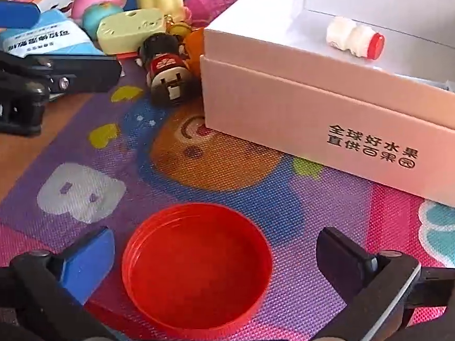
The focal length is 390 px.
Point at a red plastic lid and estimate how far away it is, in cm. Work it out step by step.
Location: (197, 260)
Opposite edges: (120, 270), (273, 270)
Apparent size = 273 - 120 = 153 px
Real size: about 6.6 cm
Distance = focal length * real size / apparent size = 390 * 6.6 / 153 = 16.8 cm
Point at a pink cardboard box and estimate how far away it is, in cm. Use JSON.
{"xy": [378, 146], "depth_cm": 19.0}
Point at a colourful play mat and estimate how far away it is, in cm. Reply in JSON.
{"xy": [315, 204], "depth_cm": 20.1}
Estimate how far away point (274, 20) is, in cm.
29.7
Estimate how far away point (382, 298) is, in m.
0.071
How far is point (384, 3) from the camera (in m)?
0.320
